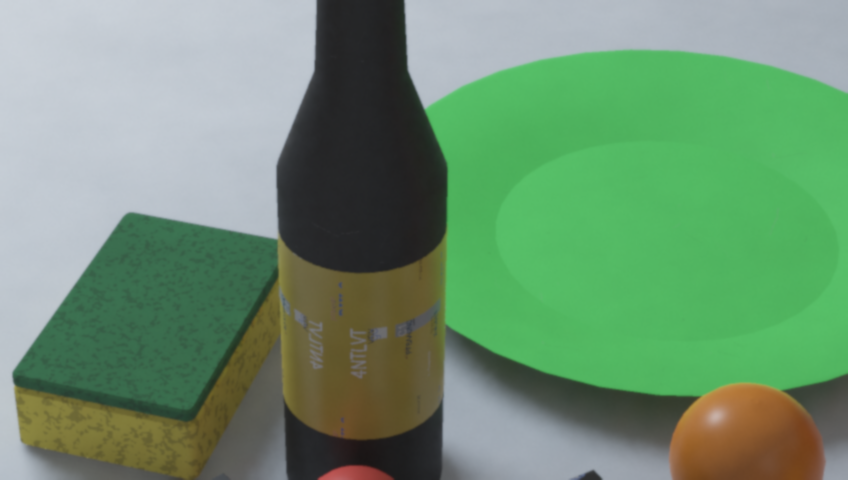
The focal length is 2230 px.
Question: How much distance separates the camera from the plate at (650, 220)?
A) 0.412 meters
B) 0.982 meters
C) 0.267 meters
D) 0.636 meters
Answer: B) 0.982 meters

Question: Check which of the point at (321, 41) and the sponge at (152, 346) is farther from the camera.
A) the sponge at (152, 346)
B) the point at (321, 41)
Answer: A) the sponge at (152, 346)

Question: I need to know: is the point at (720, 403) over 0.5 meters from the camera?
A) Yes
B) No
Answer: A) Yes

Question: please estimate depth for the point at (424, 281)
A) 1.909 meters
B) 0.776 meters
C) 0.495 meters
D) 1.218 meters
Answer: B) 0.776 meters

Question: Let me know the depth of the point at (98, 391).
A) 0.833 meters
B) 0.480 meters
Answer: A) 0.833 meters

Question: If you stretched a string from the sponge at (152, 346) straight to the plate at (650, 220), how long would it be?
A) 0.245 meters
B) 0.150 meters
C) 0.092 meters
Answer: A) 0.245 meters

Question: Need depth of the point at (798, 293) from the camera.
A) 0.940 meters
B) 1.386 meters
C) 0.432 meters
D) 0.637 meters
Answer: A) 0.940 meters

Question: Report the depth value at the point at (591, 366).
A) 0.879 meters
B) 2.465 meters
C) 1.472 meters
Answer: A) 0.879 meters

